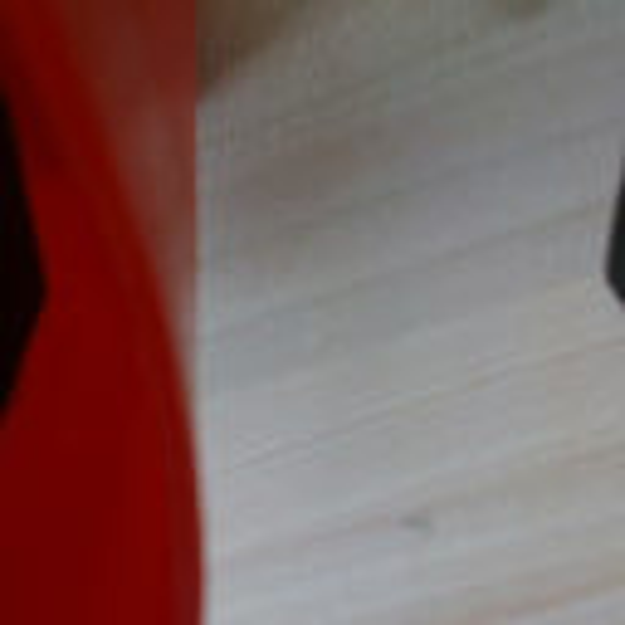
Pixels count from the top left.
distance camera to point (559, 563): 14.8 cm
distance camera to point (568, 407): 12.9 cm
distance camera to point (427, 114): 10.4 cm
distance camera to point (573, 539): 14.5 cm
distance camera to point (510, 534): 14.4 cm
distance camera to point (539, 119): 10.4 cm
